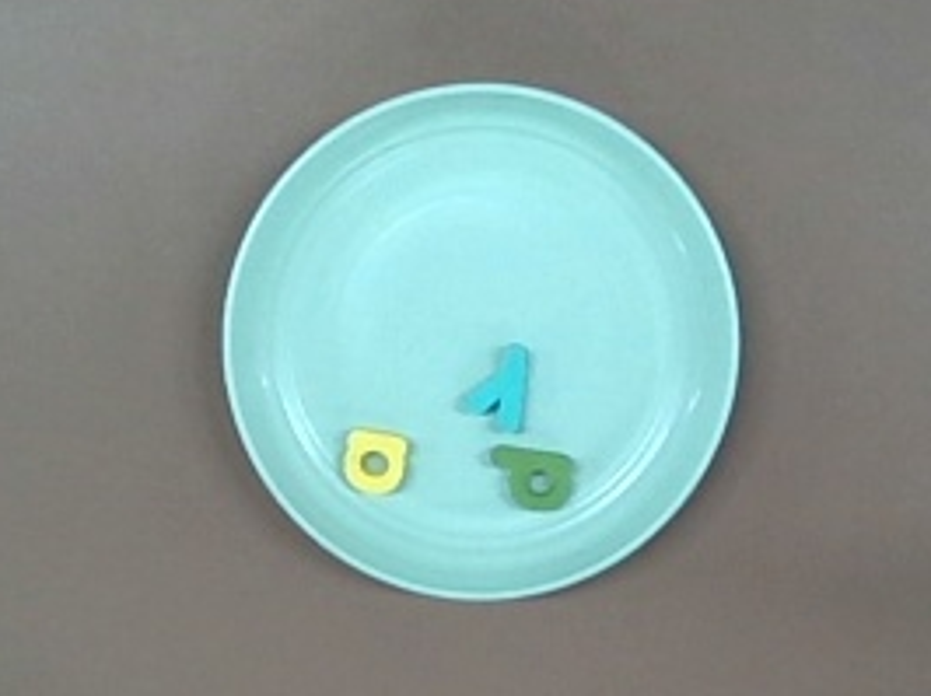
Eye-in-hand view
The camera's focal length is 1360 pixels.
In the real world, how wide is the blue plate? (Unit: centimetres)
19.8

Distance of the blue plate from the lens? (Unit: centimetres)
54.2

